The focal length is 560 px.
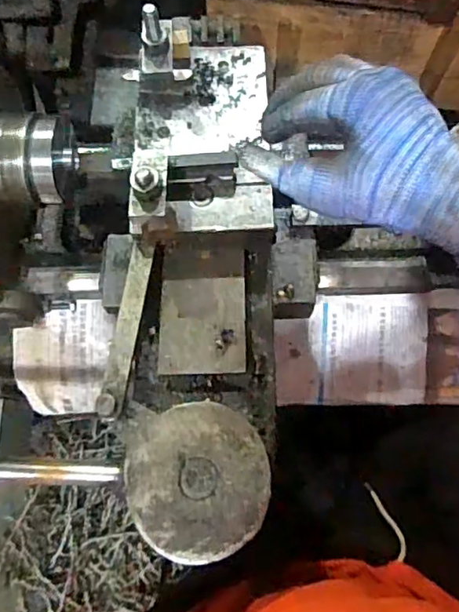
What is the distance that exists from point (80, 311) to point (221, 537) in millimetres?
275

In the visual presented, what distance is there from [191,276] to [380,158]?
0.235 metres

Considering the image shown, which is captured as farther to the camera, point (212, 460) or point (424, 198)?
point (212, 460)

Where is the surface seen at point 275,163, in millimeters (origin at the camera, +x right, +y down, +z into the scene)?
(24, -75, 282)

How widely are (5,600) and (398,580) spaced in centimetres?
99.2

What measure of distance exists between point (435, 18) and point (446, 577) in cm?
52.8

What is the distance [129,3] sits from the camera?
733mm

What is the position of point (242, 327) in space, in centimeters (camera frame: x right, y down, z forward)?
(1.1, 1.4, 44.9)

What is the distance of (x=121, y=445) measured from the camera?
0.424 m

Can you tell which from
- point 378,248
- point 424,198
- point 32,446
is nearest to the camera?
point 424,198

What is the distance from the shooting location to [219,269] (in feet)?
1.513

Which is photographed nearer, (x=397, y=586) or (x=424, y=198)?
(x=424, y=198)

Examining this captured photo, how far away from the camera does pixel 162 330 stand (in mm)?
450

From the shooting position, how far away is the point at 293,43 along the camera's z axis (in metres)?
0.583

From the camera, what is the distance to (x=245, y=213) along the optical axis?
431 millimetres

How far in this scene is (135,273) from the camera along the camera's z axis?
444 millimetres

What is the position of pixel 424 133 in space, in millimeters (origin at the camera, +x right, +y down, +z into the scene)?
(97, -85, 262)

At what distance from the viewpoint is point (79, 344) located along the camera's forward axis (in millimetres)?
595

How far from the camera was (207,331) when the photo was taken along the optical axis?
17.59 inches

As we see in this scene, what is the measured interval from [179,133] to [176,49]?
0.078 m

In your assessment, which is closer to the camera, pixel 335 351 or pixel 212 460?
pixel 212 460

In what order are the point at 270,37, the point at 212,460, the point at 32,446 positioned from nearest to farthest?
the point at 212,460, the point at 270,37, the point at 32,446

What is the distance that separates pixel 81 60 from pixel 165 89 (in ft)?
1.110
